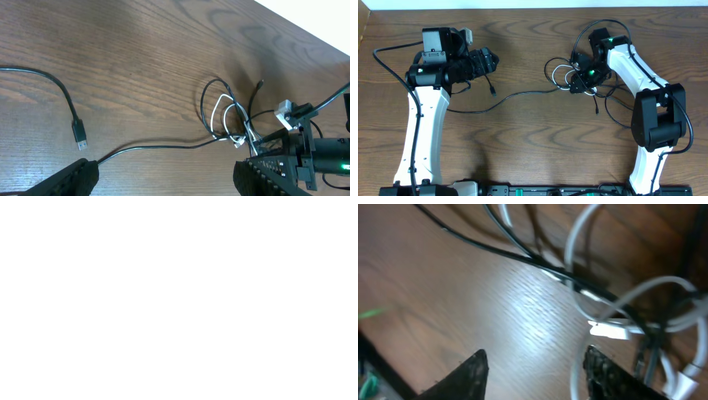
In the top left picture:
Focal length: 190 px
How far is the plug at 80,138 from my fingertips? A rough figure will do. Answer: About 23 cm
